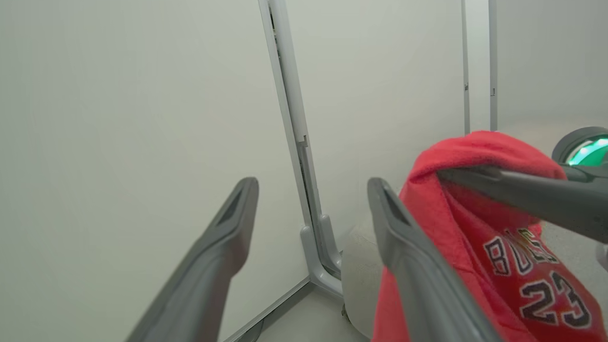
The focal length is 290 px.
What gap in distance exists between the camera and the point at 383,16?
36.98 inches

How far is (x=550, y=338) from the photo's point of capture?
128mm

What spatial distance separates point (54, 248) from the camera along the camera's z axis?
19.31 inches

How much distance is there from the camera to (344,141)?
2.978ft

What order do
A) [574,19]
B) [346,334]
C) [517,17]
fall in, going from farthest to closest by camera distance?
[517,17] > [574,19] > [346,334]

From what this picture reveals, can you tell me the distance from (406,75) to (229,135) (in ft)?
2.463

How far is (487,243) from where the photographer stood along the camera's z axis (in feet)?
0.423

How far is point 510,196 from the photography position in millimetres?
121

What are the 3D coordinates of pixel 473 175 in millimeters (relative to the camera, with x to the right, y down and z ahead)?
(79, 2, 127)

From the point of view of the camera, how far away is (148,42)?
53.8 cm

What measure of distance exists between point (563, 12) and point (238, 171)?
1334mm

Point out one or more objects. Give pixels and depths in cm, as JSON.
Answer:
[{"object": "jersey", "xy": [510, 268], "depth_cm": 13.0}]

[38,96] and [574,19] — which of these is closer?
[38,96]

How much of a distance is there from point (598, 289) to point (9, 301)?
2.777 feet

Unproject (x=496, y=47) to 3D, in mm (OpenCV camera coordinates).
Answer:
(901, -581, 1256)

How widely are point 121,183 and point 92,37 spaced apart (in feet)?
0.837

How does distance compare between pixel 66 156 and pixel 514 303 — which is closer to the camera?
pixel 514 303

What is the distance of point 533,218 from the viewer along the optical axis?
0.406 feet
